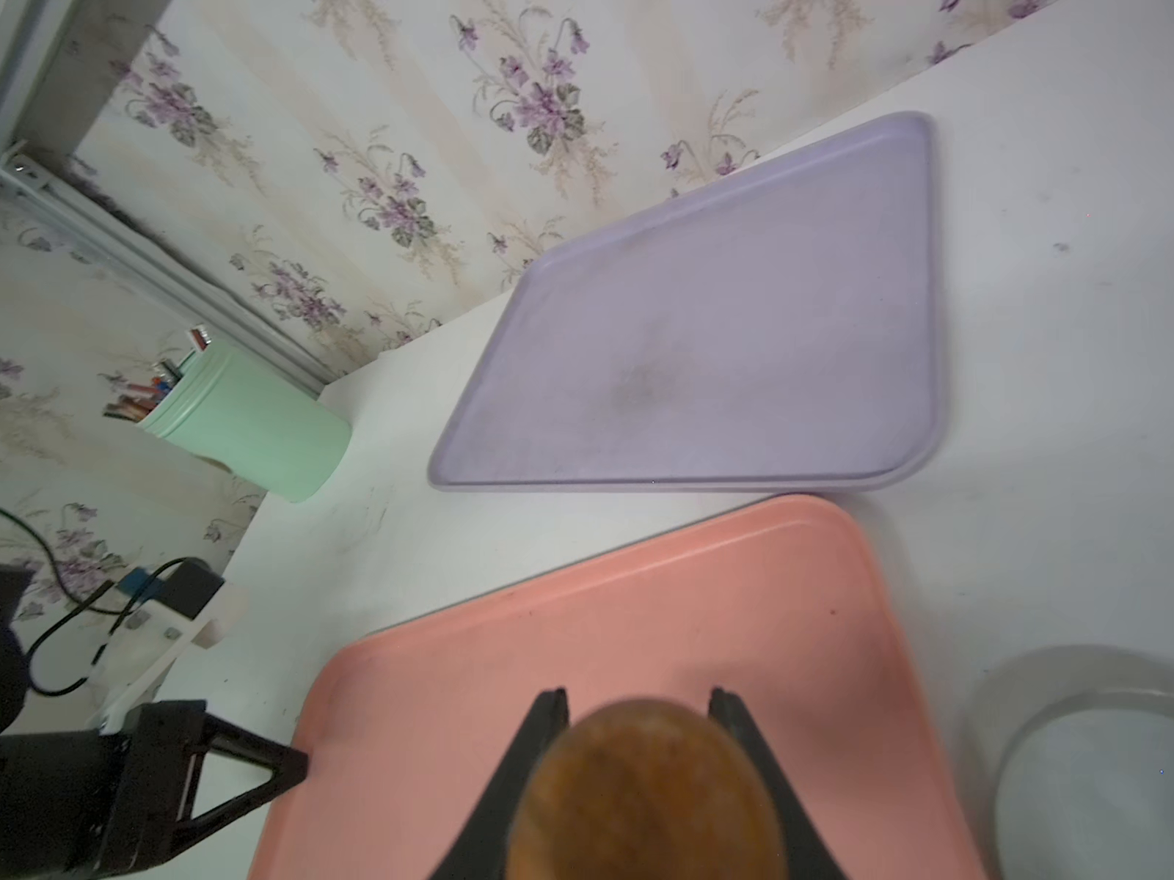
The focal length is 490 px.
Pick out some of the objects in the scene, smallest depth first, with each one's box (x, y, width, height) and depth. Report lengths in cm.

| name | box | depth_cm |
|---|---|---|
| pink tray | [249, 496, 733, 384] | 22.0 |
| purple tray | [429, 113, 513, 378] | 31.4 |
| green cup | [139, 340, 212, 162] | 48.4 |

